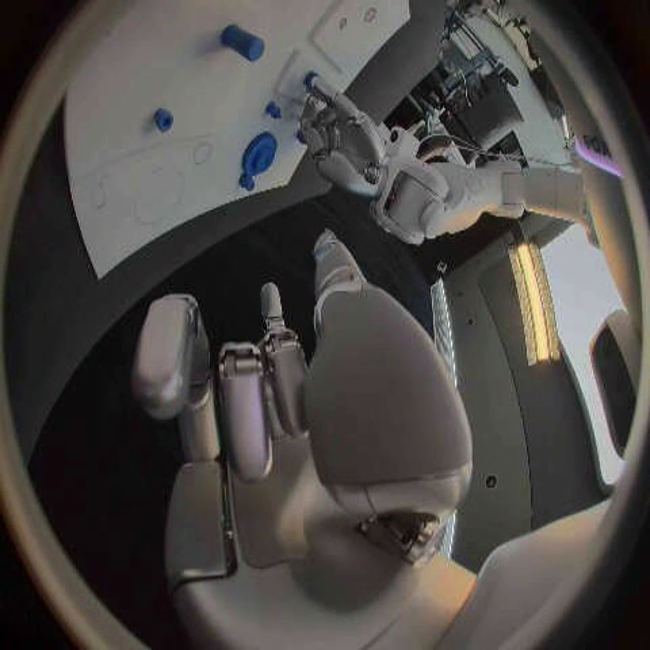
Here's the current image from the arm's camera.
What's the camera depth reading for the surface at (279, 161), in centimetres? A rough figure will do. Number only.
28
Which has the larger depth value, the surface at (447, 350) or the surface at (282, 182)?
surface at (447, 350)
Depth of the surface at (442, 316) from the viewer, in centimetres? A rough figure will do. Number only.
204
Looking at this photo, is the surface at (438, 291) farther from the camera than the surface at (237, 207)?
Yes.
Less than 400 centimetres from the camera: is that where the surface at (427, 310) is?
Yes.
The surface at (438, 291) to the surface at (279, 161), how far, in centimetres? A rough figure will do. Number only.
276
